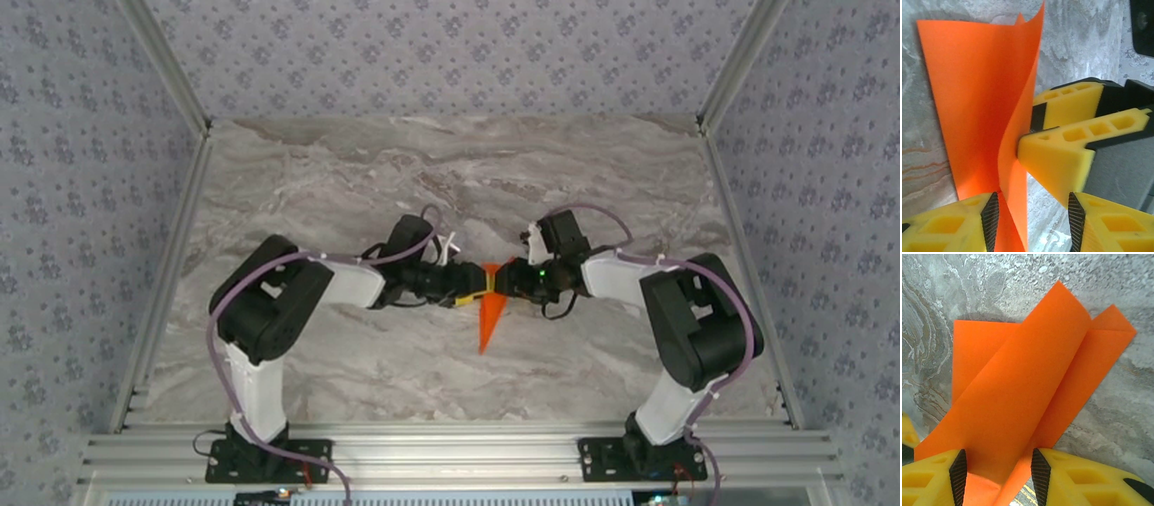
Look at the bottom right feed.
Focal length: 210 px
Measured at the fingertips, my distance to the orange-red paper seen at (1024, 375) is 0.042 metres.
